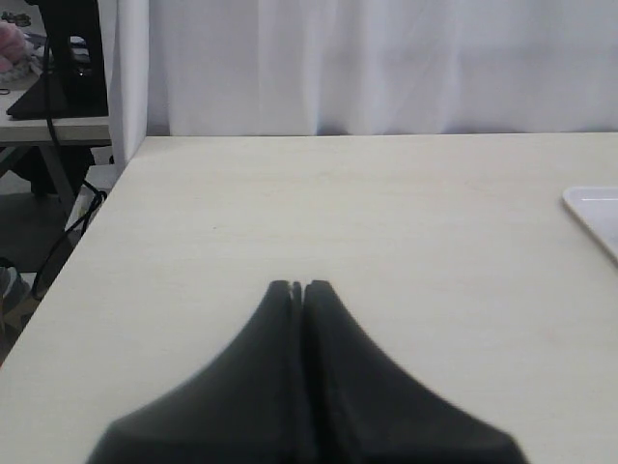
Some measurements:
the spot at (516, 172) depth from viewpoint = 23.1 inches
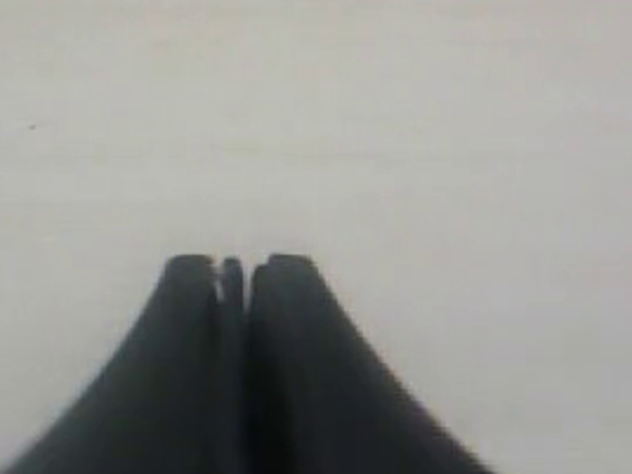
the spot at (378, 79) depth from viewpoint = 20.3 inches
